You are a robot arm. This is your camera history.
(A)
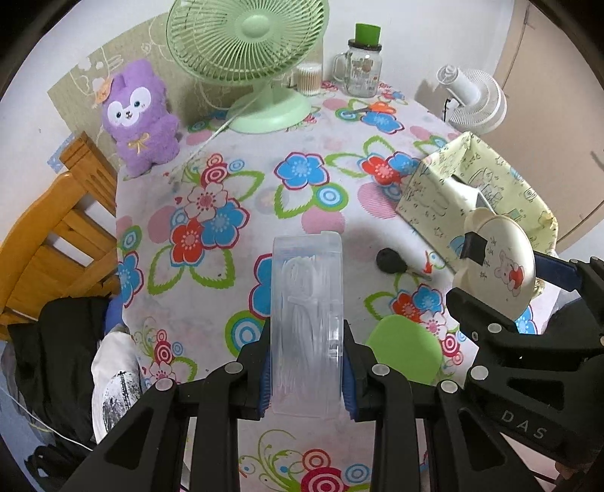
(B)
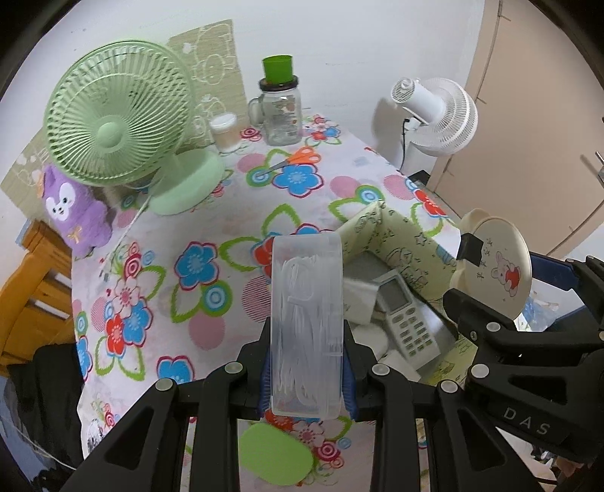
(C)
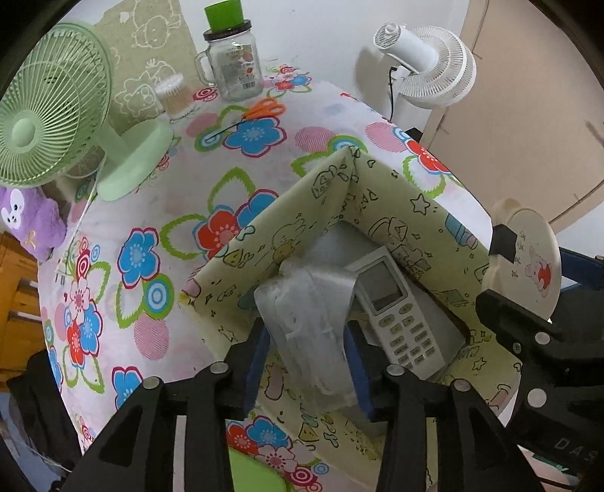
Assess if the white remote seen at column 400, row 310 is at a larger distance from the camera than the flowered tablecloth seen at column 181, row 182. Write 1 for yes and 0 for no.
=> 0
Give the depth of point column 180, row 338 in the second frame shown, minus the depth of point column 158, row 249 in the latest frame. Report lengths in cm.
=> 3.8 cm.
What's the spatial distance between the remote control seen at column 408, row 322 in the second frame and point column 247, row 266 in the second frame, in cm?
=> 22.0 cm.
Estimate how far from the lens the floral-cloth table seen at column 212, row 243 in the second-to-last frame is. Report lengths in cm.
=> 33.6 cm.
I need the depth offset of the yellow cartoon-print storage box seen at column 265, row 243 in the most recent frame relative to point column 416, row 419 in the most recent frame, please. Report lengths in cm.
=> 8.8 cm.
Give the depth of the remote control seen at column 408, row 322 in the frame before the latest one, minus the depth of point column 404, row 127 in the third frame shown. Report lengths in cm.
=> -78.3 cm.
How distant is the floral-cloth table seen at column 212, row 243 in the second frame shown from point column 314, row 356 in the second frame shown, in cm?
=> 29.7 cm.
